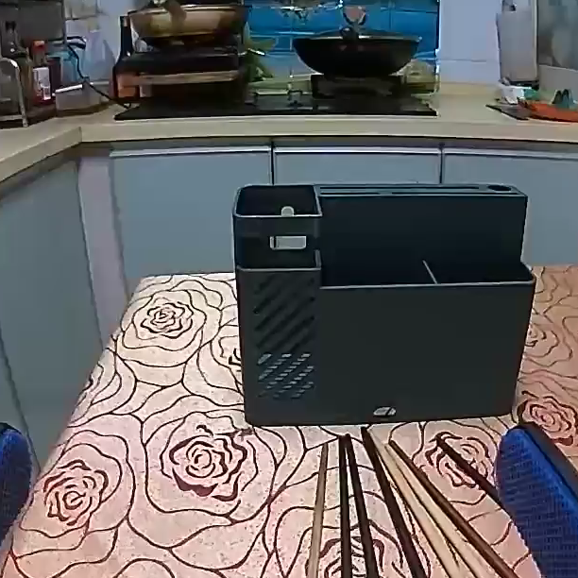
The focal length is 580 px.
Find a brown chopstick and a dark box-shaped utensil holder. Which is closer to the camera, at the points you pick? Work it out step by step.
Brown chopstick: pixel (366, 540), depth ≈ 30.9 cm
Dark box-shaped utensil holder: pixel (382, 301), depth ≈ 37.9 cm
Compare the depths: 30.9 < 37.9
Closer: brown chopstick
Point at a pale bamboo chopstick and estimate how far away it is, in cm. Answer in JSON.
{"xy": [314, 552], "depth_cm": 30.1}
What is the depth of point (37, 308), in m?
1.086
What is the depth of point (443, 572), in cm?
28.5
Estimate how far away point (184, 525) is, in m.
0.331
